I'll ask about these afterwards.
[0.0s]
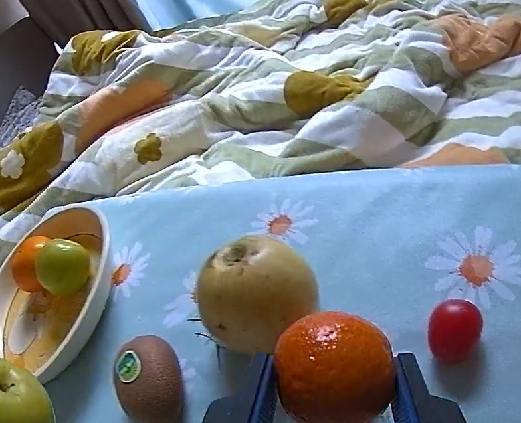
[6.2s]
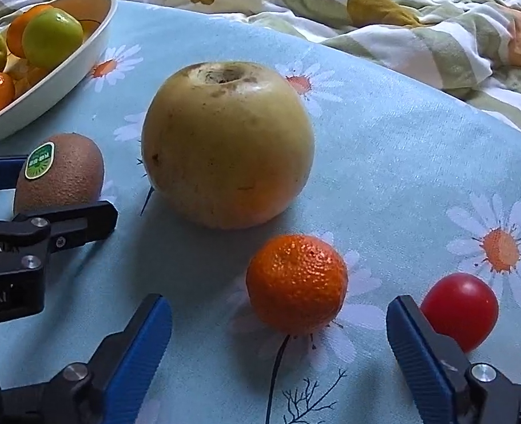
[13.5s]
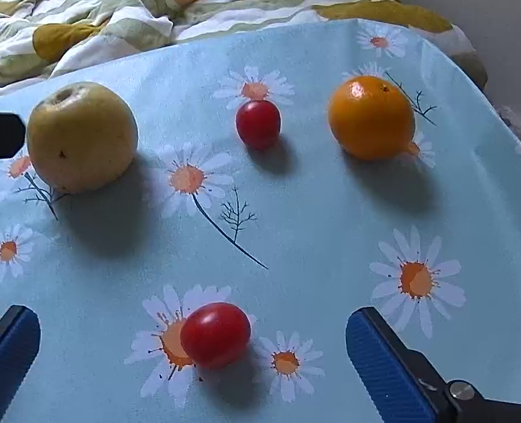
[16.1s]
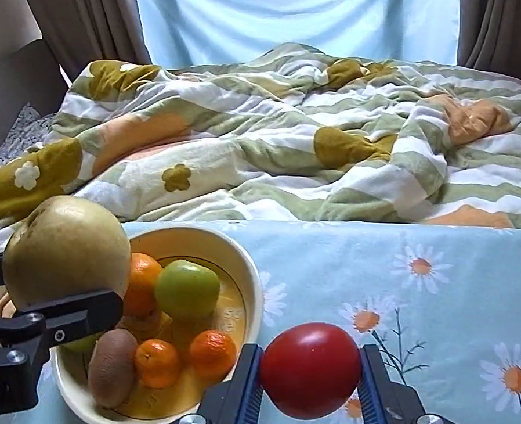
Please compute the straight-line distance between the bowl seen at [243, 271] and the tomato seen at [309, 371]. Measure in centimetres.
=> Around 20.2 cm.
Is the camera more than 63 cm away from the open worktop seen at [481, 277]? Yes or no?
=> No.
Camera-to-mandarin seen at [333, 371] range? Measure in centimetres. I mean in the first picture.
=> Roughly 9.5 cm from the viewpoint.
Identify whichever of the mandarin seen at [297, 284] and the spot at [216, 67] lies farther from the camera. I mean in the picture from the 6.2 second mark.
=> The spot at [216, 67], it's more distant.
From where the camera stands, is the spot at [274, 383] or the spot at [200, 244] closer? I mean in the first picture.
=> The spot at [274, 383] sits closer.
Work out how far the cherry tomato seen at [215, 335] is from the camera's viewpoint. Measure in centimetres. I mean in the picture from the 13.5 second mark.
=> Approximately 15.7 cm.
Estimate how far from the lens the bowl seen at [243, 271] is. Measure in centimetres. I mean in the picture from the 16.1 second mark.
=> The bowl seen at [243, 271] sits about 29.2 cm away.
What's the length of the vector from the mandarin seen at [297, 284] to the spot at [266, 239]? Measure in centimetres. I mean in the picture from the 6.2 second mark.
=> Somewhere around 4.4 cm.
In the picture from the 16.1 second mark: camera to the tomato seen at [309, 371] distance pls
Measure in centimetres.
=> Estimated at 9.3 cm.
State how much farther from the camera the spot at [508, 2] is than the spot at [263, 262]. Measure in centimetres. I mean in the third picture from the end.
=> 43.3 cm farther.
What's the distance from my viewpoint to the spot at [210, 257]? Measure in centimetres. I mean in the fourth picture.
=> The camera is 32.8 cm from the spot at [210, 257].
